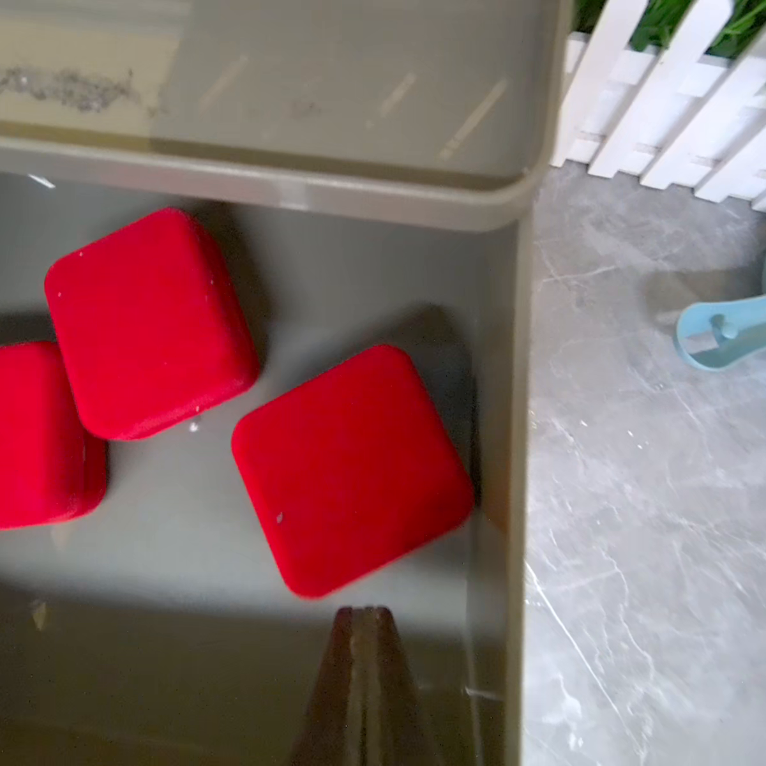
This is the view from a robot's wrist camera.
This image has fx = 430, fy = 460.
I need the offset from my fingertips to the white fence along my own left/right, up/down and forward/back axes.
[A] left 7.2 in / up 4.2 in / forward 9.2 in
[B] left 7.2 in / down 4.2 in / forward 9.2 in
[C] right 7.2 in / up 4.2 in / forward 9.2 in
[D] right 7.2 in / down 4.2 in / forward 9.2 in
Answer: [C]
